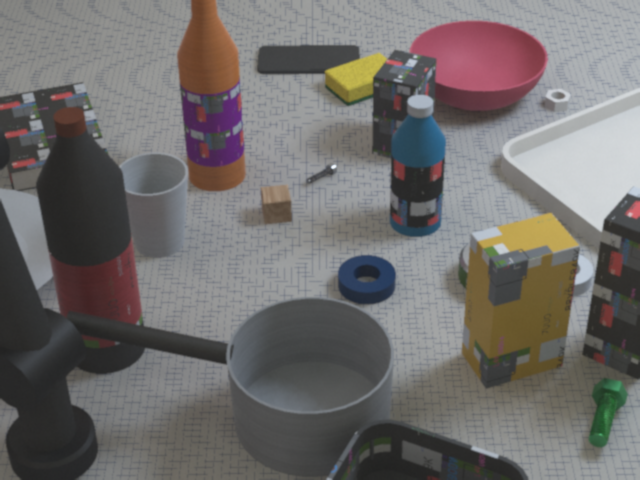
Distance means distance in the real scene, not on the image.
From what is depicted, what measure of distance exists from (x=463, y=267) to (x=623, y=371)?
221 millimetres

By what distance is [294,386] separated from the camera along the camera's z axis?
136.8 centimetres

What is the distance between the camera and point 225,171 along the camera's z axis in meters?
1.64

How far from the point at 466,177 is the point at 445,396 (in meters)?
0.40

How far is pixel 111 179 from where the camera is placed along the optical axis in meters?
1.26

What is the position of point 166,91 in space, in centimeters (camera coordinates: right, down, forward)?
(-22.4, -21.7, 184.6)

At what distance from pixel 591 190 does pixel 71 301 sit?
69.9 centimetres

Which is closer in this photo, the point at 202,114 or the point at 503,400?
the point at 503,400

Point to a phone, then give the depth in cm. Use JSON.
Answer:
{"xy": [304, 58], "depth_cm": 189.7}

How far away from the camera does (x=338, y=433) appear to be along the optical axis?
1.24m

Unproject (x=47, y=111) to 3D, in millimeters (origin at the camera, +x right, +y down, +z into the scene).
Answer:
(-378, -178, 1751)

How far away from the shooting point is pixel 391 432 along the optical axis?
1241mm

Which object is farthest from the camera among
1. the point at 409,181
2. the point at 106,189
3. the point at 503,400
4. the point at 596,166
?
the point at 596,166

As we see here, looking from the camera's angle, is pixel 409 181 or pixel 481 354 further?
pixel 409 181

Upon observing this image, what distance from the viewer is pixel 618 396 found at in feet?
4.34

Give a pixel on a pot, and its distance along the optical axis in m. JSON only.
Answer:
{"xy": [288, 374], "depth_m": 1.383}

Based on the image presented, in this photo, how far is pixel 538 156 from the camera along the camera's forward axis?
5.575 feet

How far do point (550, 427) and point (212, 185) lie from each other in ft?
1.86

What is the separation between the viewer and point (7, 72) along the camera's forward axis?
189.3 cm
